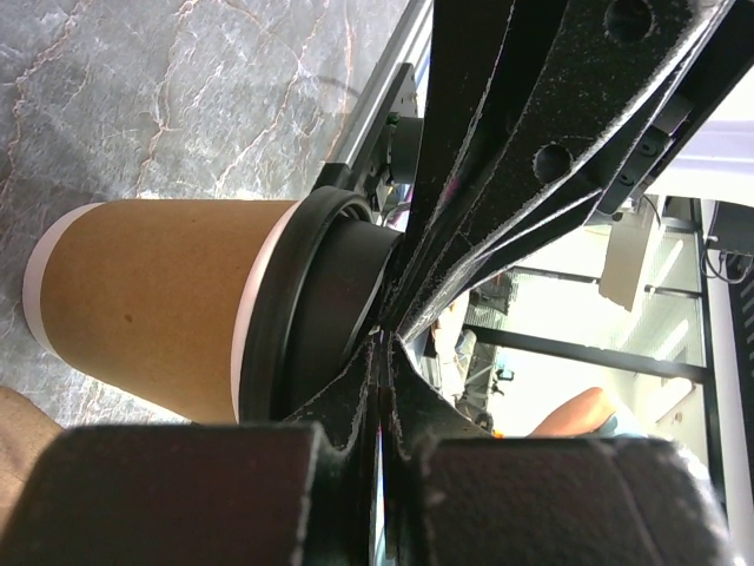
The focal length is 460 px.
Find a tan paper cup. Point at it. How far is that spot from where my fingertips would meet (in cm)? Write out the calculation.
Where the fingertips would meet: pixel (378, 342), depth ≈ 14.9 cm
Tan paper cup: pixel (139, 288), depth ≈ 12.5 cm
Forward = object depth - fingertip depth = 12.5 - 14.9 = -2.4 cm
Right of the fingertips ≈ -6.5 cm
Down from the fingertips ≈ -1.8 cm
Total distance = sqrt(forward^2 + right^2 + down^2) = sqrt((-2.4)^2 + (-6.5)^2 + (-1.8)^2) = 7.2 cm
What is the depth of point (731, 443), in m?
3.30
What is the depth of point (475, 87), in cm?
10.6
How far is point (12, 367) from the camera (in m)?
0.15
